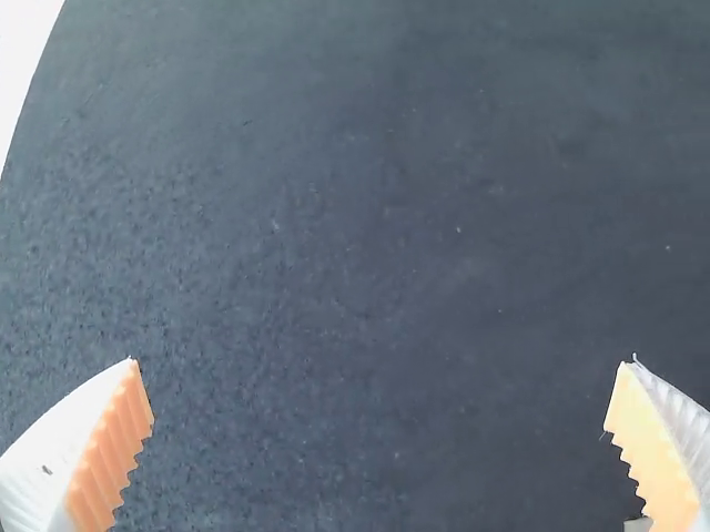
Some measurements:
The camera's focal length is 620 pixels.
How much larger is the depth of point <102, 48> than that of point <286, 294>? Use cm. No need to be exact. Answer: 11
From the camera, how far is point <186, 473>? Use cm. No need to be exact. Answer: 28
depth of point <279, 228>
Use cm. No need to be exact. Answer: 33
